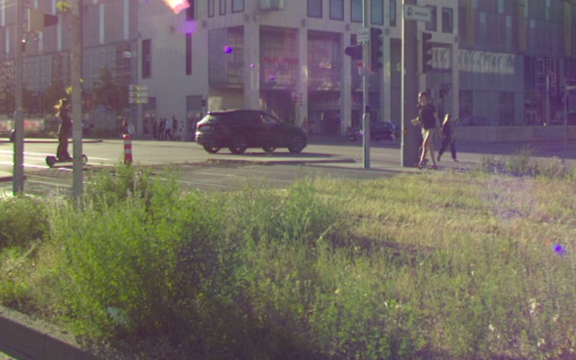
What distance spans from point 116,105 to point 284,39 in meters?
17.5

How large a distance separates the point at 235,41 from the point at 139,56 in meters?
13.8

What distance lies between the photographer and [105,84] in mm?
68884

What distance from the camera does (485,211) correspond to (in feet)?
32.5

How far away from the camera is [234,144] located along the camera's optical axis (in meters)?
27.5

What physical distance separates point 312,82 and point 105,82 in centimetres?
1914

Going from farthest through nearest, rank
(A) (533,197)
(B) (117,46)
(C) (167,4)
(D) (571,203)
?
1. (B) (117,46)
2. (C) (167,4)
3. (A) (533,197)
4. (D) (571,203)

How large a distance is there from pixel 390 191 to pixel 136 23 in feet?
210

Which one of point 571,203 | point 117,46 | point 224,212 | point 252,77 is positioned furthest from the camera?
point 117,46

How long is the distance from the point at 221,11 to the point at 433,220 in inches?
2177

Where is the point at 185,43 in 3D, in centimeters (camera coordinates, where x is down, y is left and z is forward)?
(-1195, 917, 6570)

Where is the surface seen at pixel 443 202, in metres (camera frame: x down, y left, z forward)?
(0.31, -2.30, 10.94)

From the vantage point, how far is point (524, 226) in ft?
27.4

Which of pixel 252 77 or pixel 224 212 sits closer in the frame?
pixel 224 212

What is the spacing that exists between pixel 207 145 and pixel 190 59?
40.7 meters

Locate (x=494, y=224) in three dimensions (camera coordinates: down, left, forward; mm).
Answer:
(499, -2418, 8653)

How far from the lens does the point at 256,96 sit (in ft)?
195

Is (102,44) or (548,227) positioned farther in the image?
(102,44)

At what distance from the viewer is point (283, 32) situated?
61496 millimetres

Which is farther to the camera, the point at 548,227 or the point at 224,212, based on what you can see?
the point at 224,212

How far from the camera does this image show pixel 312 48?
67.2m

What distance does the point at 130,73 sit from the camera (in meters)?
73.2

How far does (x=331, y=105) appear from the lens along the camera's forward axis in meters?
72.8
